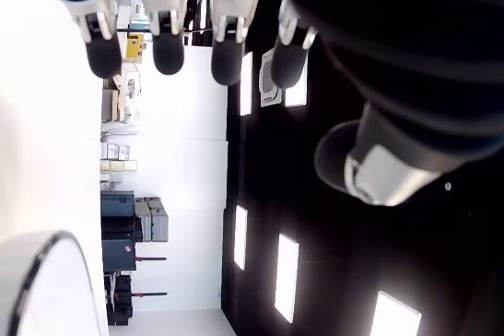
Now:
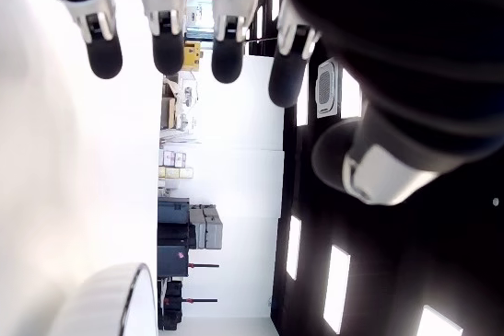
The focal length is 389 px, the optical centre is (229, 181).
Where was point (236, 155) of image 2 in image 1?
[180, 146]
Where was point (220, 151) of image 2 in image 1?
[164, 142]
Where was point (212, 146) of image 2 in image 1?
[155, 138]
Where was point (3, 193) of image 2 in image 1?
out of view
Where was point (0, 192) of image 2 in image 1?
out of view
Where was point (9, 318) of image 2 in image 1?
out of view
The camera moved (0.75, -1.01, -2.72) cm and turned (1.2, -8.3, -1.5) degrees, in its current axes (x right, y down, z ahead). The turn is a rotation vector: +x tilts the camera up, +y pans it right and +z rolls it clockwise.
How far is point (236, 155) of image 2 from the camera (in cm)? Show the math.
In image 1: (180, 146)
Lens distortion: small
Without the rotation = (180, 146) rotated by (-1.2, 8.3, 1.5) degrees = (237, 154)
Shift in x = 237 - 236 = 1 px, too small to triangulate
Depth by eye ≈ 326.0 cm
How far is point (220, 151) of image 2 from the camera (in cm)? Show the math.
In image 1: (164, 142)
Lens distortion: small
Without the rotation = (164, 142) rotated by (-1.2, 8.3, 1.5) degrees = (222, 150)
Shift in x = 222 - 220 = 2 px, too small to triangulate
Depth by eye ≈ 324.4 cm
